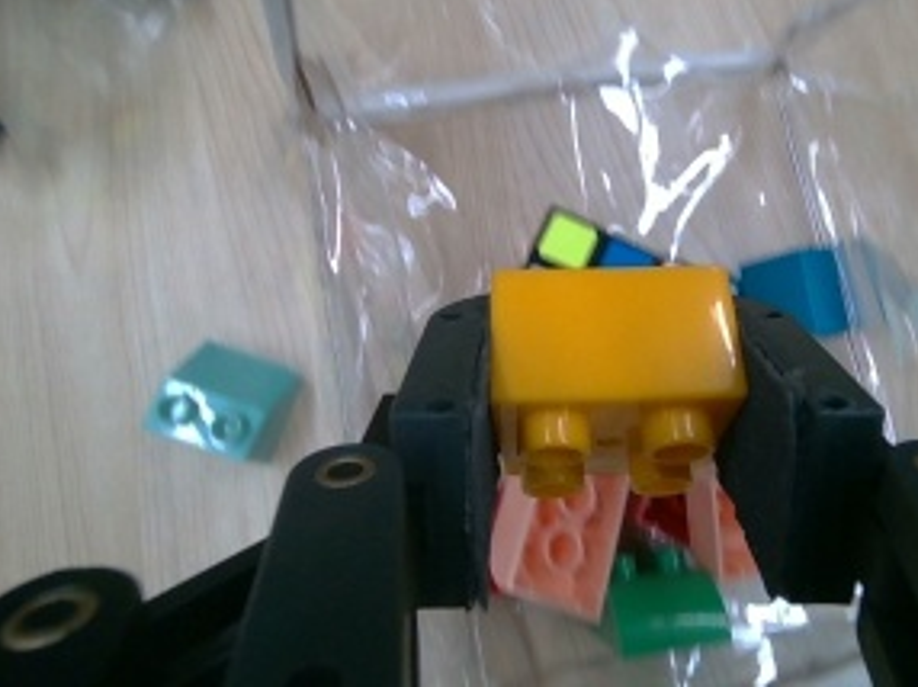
What's the grasp width for the teal block at (226, 396) (mm)? Roughly is fine.
Answer:
36 mm.
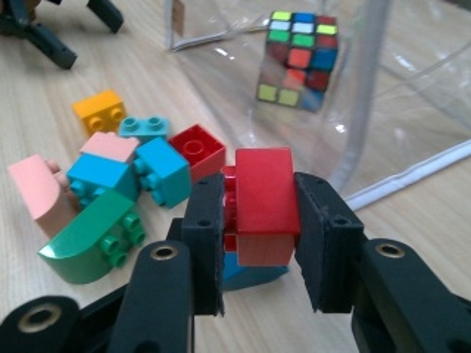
What's the grasp width for the green curved brick at (86, 250) (mm)? Roughly is fine.
Answer:
47 mm.
